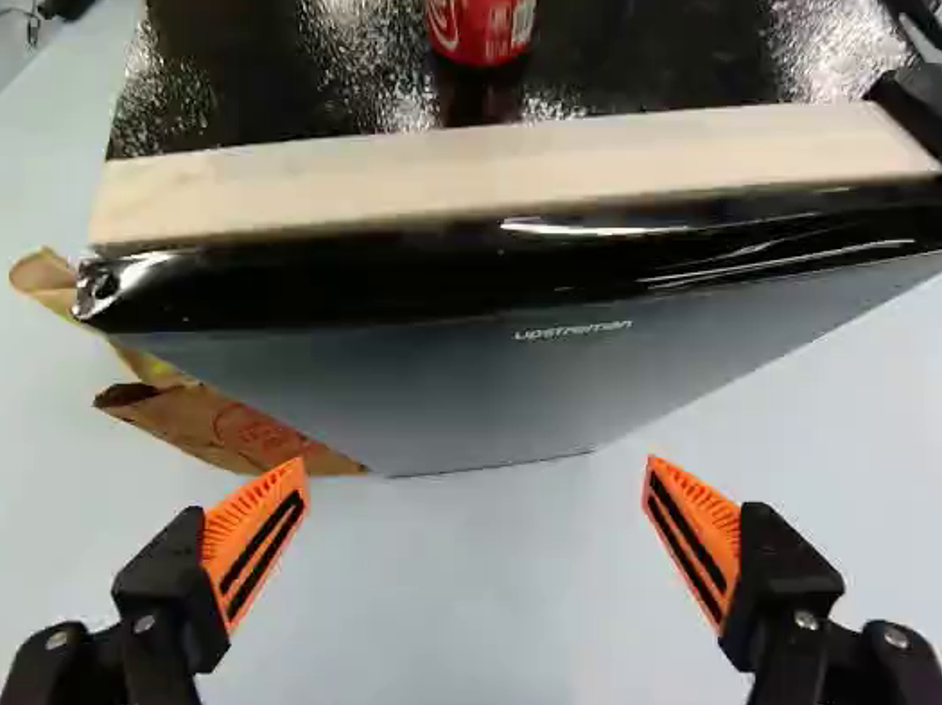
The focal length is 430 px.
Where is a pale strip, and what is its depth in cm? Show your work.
Pixel: (352, 182)
Opposite edges: (96, 206), (904, 134)
Size in pixels = √((904 - 96)² + (206 - 134)²) = 811 px
Actual size ≈ 41.3 cm
Depth = focal length · actual size / size in pixels = 430 · 41.3 / 811 = 21.9 cm
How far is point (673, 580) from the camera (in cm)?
89.3
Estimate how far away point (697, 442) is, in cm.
98.5
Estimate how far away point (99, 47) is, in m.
1.363
